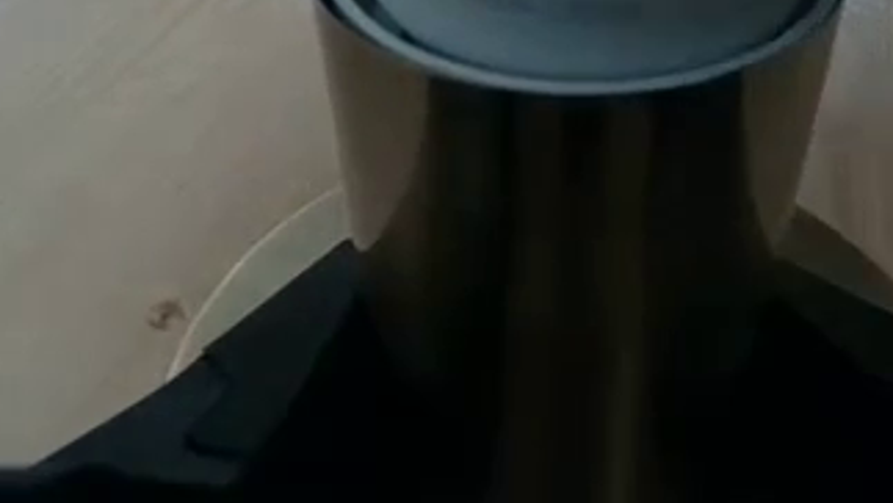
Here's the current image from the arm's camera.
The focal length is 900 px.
Hey, is the brass socket column at (x=590, y=310) within 2 cm of your fingertips right now?
no
